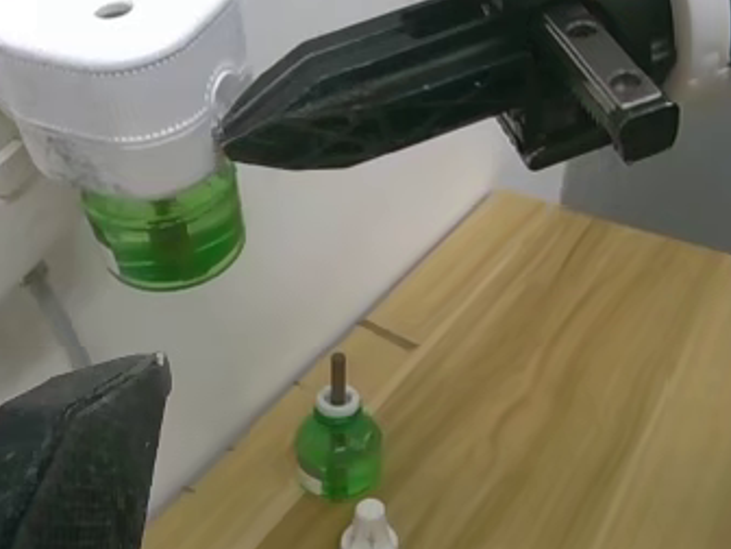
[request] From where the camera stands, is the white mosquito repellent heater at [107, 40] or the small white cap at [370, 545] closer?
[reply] The white mosquito repellent heater.
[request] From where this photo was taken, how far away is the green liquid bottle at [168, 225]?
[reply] 23.0 cm.
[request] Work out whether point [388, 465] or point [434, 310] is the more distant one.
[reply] Point [434, 310].
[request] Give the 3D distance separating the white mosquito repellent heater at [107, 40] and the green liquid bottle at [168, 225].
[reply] 5.0 cm.
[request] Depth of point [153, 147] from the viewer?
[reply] 20.9 cm.
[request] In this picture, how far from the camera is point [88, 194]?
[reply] 22.8 cm.
